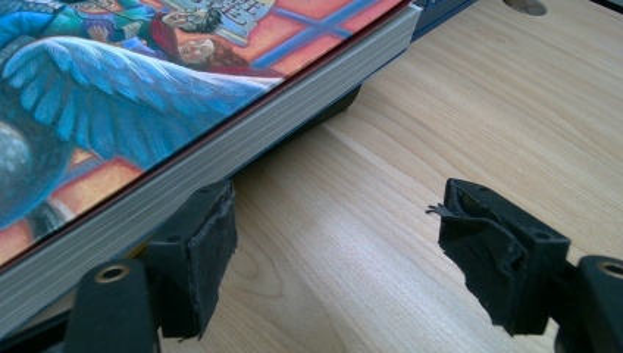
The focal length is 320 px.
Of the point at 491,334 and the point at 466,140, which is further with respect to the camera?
the point at 466,140

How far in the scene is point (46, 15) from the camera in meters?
0.115

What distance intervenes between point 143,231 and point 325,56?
0.077 meters

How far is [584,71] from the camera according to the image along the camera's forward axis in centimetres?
27.6

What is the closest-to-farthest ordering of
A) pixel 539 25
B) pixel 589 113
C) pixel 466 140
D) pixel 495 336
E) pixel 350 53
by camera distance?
pixel 350 53 → pixel 495 336 → pixel 466 140 → pixel 589 113 → pixel 539 25

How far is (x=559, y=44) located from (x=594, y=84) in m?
0.057

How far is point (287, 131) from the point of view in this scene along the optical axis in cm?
11.8

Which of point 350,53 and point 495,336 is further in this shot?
point 495,336

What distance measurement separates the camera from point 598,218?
18.5 centimetres

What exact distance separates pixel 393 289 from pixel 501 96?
182mm

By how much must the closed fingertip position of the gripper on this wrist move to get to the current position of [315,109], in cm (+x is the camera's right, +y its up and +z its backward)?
(-0.7, 3.2, -1.1)

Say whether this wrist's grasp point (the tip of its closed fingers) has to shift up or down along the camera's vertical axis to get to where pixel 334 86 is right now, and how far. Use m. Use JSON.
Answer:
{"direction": "up", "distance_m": 0.041}

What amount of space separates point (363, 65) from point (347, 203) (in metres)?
0.071

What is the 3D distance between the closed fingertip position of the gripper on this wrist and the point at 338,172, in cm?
6.9

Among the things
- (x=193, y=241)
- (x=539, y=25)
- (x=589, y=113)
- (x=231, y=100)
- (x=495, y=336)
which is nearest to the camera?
(x=193, y=241)

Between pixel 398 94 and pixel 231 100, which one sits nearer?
pixel 231 100

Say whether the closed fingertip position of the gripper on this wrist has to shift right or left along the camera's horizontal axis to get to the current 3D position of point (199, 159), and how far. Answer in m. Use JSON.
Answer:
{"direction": "left", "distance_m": 0.040}

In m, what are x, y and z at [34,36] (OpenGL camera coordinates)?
(-0.094, 0.048, -0.108)

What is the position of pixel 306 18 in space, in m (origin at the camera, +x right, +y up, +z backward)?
(-0.002, 0.058, -0.118)

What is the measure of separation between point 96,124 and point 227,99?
0.035 m

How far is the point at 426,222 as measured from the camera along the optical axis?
16.9cm

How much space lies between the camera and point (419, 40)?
272 millimetres

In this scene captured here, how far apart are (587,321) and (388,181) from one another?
0.128m

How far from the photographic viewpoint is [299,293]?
0.459ft

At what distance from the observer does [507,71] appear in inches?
10.30

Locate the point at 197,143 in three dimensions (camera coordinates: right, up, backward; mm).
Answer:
(-30, 9, -85)

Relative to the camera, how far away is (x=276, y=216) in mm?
160
